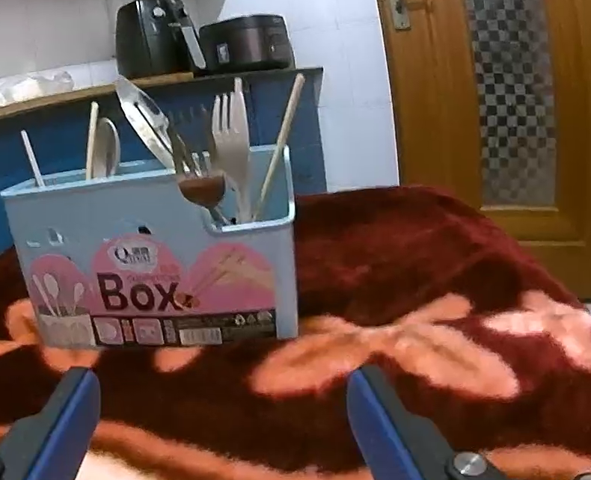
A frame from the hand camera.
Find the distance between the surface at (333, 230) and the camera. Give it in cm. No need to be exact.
45 cm.
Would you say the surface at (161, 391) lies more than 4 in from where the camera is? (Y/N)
Y.
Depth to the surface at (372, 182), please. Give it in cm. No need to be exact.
166 cm.
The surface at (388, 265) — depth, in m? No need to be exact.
0.36 m.
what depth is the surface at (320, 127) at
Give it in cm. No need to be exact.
169 cm.
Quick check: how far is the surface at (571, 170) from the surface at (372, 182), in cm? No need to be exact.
73 cm.
